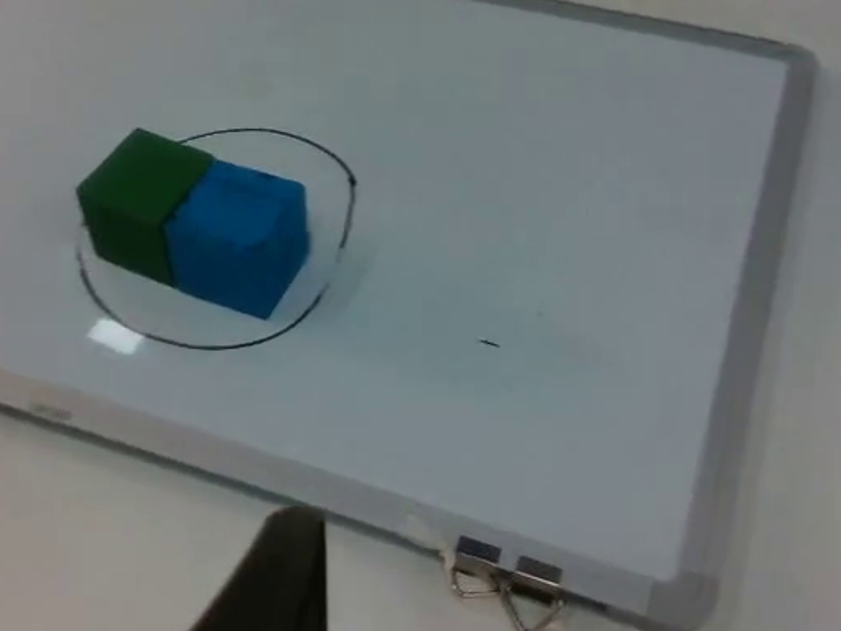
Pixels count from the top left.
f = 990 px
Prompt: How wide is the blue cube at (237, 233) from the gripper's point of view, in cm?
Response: Around 7.1 cm across.

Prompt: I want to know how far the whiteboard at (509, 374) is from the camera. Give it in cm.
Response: About 45.9 cm from the camera.

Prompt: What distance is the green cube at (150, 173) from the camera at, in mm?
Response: Somewhere near 479 mm.

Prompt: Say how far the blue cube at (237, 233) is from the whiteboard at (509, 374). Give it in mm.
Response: Around 141 mm, point to point.

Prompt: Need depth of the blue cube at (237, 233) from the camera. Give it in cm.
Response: Around 45.2 cm.

